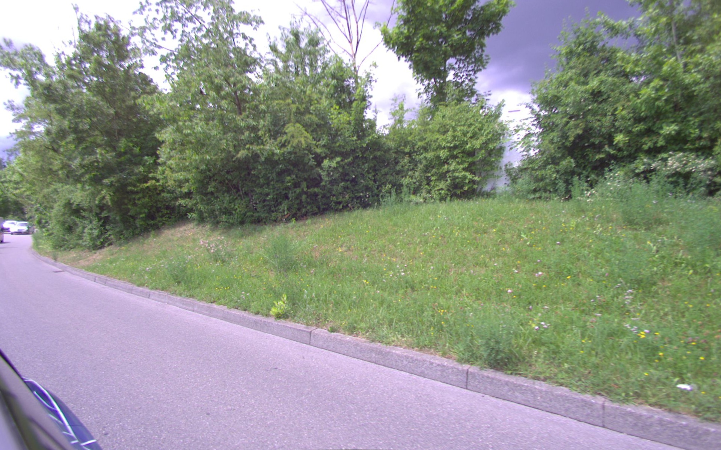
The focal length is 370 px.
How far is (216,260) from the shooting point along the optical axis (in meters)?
8.95

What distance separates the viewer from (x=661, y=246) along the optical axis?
14.5ft

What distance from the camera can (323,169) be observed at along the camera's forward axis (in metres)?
10.8

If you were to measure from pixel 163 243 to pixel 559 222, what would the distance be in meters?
11.9

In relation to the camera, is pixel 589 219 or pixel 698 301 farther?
pixel 589 219

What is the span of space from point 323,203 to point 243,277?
13.7ft

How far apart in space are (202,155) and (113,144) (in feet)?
16.5

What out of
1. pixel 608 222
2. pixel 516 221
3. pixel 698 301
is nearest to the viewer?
pixel 698 301

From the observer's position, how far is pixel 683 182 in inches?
271

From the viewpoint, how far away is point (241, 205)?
38.4 ft

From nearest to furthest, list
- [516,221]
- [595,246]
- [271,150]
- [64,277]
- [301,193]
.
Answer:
[595,246] < [516,221] < [271,150] < [301,193] < [64,277]

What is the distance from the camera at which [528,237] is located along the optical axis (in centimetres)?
633

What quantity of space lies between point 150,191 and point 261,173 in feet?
21.9

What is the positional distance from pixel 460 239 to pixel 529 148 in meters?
5.08

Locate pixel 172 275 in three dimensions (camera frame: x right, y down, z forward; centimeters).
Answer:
(-380, 105, 782)

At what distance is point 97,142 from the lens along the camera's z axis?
15351 mm

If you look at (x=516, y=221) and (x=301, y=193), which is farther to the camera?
(x=301, y=193)

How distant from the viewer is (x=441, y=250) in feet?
21.5

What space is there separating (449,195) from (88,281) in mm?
10735

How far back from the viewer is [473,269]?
5.55 meters

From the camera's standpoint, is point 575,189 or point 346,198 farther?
point 346,198

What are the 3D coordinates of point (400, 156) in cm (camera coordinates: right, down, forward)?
(136, -194, 1122)

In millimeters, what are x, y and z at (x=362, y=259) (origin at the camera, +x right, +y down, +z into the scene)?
(139, 642, 6885)
